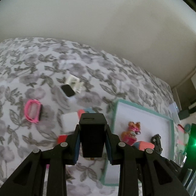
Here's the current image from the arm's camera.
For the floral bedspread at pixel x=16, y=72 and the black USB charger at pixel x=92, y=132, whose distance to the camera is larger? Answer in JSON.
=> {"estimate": "floral bedspread"}
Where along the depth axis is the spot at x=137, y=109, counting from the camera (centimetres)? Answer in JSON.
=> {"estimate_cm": 29}
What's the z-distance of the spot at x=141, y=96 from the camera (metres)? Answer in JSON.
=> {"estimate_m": 0.34}
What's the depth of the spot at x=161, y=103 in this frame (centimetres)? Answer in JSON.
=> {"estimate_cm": 36}
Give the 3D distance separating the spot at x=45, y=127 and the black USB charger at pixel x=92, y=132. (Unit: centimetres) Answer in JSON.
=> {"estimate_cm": 16}
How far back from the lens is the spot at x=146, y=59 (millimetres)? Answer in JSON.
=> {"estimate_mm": 450}
